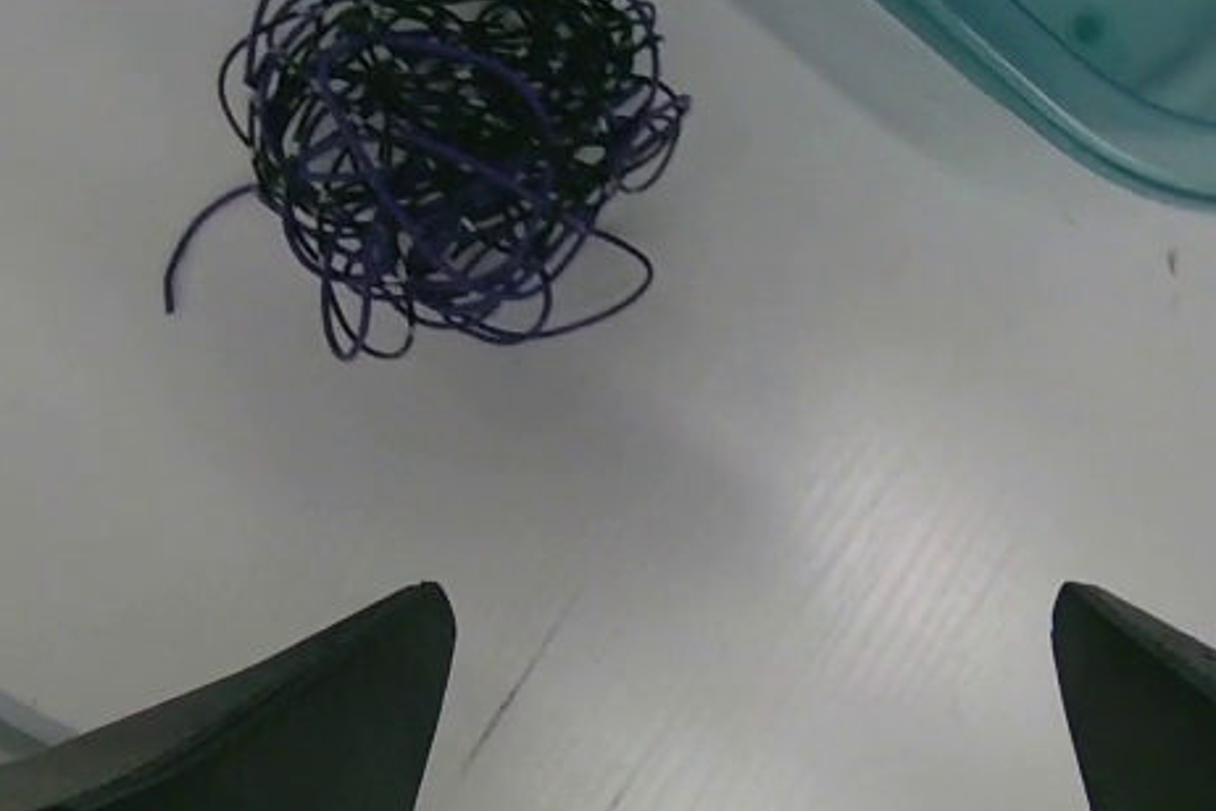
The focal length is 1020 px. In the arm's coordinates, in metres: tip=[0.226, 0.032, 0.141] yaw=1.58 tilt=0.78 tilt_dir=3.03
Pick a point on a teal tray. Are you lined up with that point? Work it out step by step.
Teal tray: pixel (1177, 77)
Spot straight below the gripper: (661, 510)
Offset right in the image ≈ 0.142 m
Offset up in the image ≈ 0.120 m
Image right, in the arm's axes = (cos(yaw), sin(yaw)) = (cos(1.58), sin(1.58)) = (-0.009, 1.000)
Image up, in the arm's axes = (-sin(yaw), cos(yaw)) = (-1.000, -0.009)
Move = offset right × image right + offset up × image up = 0.142 × (-0.009, 1.000) + 0.120 × (-1.000, -0.009) = (-0.121, 0.141) m
Target = tip + move = (0.226, 0.032) + (-0.121, 0.141) = (0.105, 0.173) m
Distance to move = √((-0.121)² + 0.141²) = 0.186 m
Lined up (within 0.02 m)? 0.186 ≥ 0.02, so no
